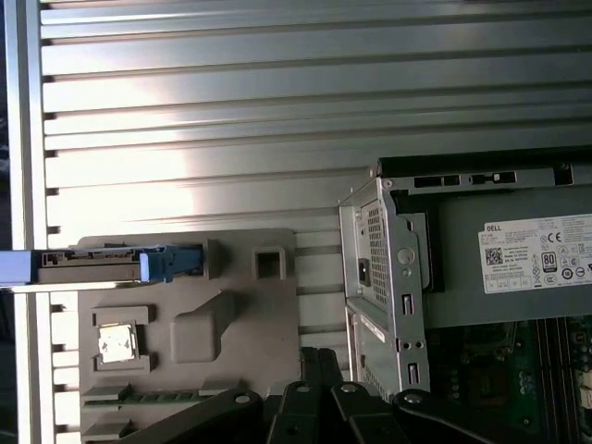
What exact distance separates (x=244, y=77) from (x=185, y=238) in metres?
0.179

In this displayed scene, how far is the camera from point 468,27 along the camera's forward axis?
1.285 feet

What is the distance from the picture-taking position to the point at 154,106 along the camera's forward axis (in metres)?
0.381

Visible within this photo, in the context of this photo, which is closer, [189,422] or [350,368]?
[189,422]

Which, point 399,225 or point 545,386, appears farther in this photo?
point 545,386

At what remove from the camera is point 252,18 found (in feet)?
1.270

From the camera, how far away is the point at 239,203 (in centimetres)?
37.7

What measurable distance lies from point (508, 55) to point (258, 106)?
27.5 cm

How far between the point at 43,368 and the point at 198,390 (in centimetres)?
16.1

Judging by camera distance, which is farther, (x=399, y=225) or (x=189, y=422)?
(x=399, y=225)

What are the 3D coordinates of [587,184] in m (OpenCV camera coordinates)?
(0.176, -0.025, 0.218)

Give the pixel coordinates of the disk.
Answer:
(102, 265)

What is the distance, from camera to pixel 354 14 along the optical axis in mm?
390

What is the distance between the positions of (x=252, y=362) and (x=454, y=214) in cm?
24.5

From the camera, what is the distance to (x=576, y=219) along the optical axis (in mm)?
222

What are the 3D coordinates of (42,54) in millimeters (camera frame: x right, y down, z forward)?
(-268, -182, 382)

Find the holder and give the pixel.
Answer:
(231,314)

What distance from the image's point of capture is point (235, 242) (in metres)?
0.369

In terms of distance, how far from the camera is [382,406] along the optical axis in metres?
0.101
